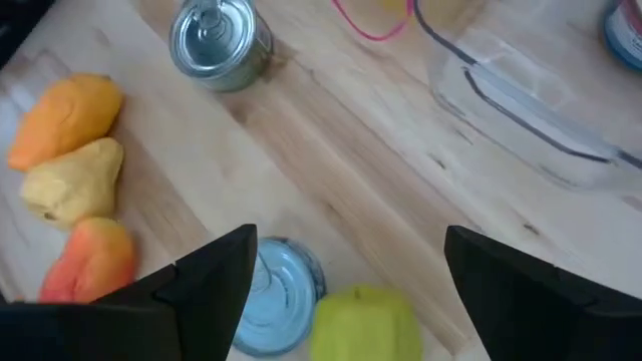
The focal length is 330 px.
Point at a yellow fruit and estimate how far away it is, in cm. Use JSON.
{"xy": [366, 325], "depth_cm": 18.7}
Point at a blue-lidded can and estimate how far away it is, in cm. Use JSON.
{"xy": [623, 19], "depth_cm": 20.0}
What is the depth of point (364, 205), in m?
0.26
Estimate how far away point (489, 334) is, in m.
0.08
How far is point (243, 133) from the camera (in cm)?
29.7
